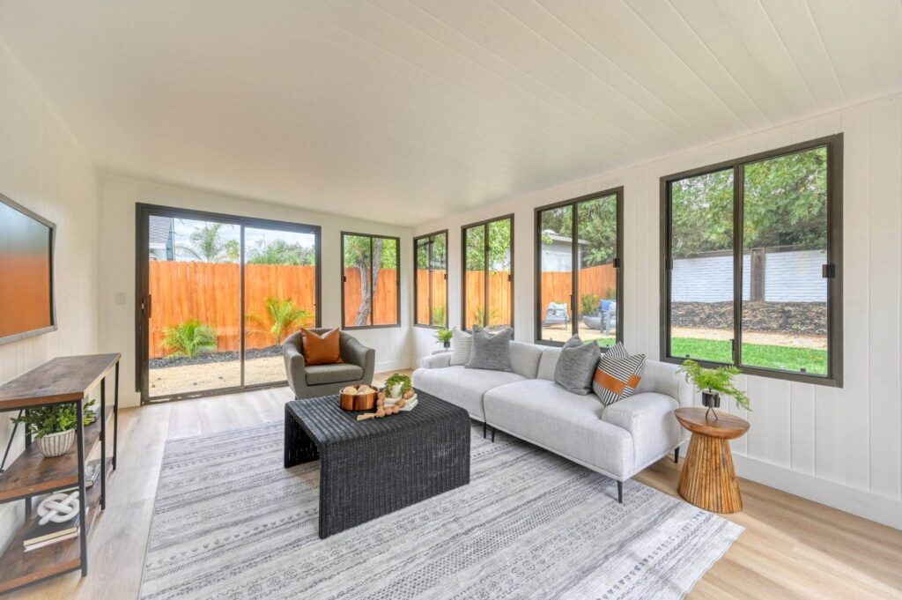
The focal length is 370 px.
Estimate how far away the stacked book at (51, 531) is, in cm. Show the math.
Opposite edges: (22, 540), (79, 522)
True size ~ 28.3 cm
Apparent size = sqrt((79 - 22)**2 + (540 - 522)**2) = 60 px
Distance = focal length * true size / apparent size = 370 * 28.3 / 60 = 174.5 cm
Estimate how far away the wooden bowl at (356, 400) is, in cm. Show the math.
Opposite edges: (339, 403), (376, 401)
True size ~ 25.4 cm
Apparent size = sqrt((376 - 339)**2 + (403 - 401)**2) = 37 px
Distance = focal length * true size / apparent size = 370 * 25.4 / 37 = 254.0 cm
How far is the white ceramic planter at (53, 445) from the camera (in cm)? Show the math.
Opposite edges: (35, 441), (75, 432)
True size ~ 20.1 cm
Apparent size = sqrt((75 - 35)**2 + (441 - 432)**2) = 41 px
Distance = focal length * true size / apparent size = 370 * 20.1 / 41 = 181.4 cm
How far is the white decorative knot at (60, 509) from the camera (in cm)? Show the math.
Opposite edges: (36, 508), (79, 507)
True size ~ 21.2 cm
Apparent size = sqrt((79 - 36)**2 + (508 - 507)**2) = 43 px
Distance = focal length * true size / apparent size = 370 * 21.2 / 43 = 182.4 cm
